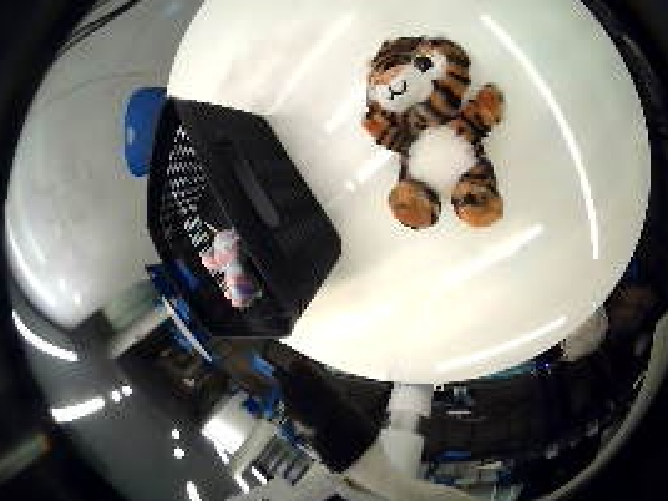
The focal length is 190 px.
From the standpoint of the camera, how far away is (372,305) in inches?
11.08

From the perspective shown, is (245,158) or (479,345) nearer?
(245,158)

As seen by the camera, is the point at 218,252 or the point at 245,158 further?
the point at 218,252

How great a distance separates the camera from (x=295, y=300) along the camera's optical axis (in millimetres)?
150

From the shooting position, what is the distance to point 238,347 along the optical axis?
3334mm

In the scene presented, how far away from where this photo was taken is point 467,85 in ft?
0.27

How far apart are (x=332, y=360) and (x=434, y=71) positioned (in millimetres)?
512

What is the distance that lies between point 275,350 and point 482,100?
2.98 meters

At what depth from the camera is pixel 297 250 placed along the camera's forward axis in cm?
17.7

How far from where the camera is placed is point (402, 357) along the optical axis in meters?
0.31

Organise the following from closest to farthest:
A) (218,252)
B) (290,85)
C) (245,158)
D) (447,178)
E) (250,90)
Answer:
(447,178)
(245,158)
(290,85)
(250,90)
(218,252)

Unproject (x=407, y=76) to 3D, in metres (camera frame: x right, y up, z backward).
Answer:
(0.044, 0.108, -0.082)

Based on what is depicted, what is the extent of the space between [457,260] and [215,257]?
372 millimetres

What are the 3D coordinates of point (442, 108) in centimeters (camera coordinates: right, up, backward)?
(7.3, 9.7, -9.4)

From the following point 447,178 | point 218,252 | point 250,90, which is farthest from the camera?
point 218,252

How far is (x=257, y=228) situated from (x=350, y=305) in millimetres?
210

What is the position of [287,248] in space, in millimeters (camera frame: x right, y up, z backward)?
(-41, 2, -166)

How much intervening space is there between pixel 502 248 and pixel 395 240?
0.13m

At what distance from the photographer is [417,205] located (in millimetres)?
114

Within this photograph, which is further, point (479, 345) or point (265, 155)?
point (479, 345)

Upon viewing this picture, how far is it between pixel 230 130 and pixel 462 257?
0.29 m

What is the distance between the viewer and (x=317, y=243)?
20.8 centimetres

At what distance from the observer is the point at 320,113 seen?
189 mm
